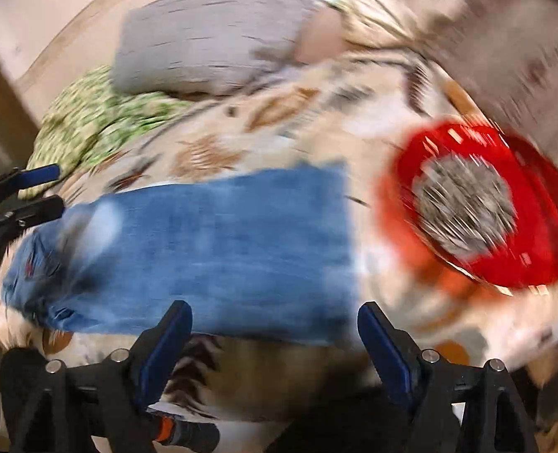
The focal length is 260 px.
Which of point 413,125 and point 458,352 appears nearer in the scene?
point 458,352

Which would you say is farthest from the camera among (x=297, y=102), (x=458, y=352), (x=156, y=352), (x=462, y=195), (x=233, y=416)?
(x=297, y=102)

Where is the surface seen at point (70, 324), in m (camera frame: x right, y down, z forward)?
(-0.279, 0.130, 0.240)

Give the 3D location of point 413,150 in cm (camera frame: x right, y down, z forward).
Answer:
(14.2, -8.1, 23.5)

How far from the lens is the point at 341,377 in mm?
168

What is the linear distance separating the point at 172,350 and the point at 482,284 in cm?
23.4

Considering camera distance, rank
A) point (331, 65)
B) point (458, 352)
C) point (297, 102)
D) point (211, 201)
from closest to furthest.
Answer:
point (458, 352), point (211, 201), point (297, 102), point (331, 65)

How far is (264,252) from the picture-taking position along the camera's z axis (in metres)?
0.24

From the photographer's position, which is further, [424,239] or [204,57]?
[204,57]

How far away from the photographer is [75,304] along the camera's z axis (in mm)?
241

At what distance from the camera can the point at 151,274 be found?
0.835ft

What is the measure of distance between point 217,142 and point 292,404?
15.98 inches

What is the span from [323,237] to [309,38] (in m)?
0.59

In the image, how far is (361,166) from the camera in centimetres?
29.1

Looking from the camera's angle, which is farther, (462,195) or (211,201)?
(211,201)

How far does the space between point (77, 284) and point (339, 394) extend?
1.099ft

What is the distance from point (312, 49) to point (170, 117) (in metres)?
0.42

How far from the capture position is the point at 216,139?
1.417ft

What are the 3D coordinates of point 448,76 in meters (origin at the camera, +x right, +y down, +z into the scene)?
(0.324, -0.288, 0.344)

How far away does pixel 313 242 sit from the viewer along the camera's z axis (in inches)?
9.48

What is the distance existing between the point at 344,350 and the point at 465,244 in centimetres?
14.3

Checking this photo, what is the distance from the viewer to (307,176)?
291 millimetres

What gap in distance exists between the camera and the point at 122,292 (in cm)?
24.8
